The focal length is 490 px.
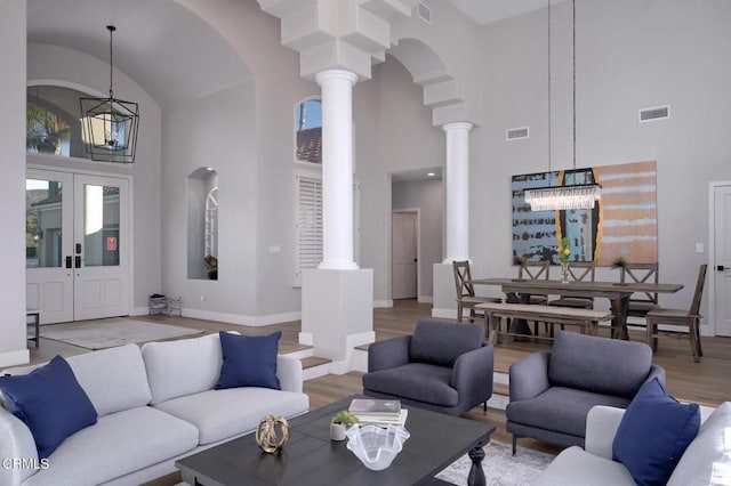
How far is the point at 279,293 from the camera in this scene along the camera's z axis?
7539 mm

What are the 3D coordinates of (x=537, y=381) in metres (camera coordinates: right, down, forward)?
(1.21, 0.97, 3.45)

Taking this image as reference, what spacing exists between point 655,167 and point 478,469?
19.4 ft

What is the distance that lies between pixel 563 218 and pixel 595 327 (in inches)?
111

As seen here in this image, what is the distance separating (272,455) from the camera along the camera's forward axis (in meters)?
2.30

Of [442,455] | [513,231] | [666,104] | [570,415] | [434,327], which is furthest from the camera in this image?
[513,231]

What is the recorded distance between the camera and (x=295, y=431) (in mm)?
2594

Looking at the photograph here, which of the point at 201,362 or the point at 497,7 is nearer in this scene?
the point at 201,362

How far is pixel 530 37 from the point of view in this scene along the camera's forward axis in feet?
25.9

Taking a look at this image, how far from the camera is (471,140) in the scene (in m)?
8.41

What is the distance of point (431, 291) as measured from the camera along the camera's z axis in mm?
10680

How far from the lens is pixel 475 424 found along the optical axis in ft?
8.87

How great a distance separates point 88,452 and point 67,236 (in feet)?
20.8

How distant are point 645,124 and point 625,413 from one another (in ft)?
19.1

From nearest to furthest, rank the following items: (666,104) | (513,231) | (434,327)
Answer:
(434,327)
(666,104)
(513,231)

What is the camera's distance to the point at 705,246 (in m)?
6.49

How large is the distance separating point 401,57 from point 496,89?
1.86 m

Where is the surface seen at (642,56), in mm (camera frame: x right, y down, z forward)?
(3909, -2635, 6934)

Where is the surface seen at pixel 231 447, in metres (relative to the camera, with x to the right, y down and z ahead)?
(-0.66, 1.00, 2.40)

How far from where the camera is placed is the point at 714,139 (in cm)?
641

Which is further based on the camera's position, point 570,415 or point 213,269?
point 213,269

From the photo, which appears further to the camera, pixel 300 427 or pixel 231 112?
pixel 231 112

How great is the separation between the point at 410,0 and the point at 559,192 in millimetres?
2908
